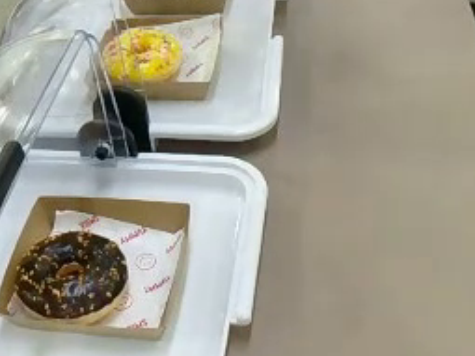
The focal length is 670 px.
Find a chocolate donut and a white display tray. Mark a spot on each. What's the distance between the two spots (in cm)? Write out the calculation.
Chocolate donut: at (71, 280), depth ≈ 54.5 cm
White display tray: at (241, 109), depth ≈ 70.0 cm
Difference in the image plane ≈ 22.6 cm
Depth difference = 70.0 - 54.5 = 15.5 cm
Distance = √(difference in the image plane² + depth difference²) = √(22.6² + 15.5²) = 27.4 cm
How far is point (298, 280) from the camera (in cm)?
55.5
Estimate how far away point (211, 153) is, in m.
0.668
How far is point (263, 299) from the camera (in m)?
0.547
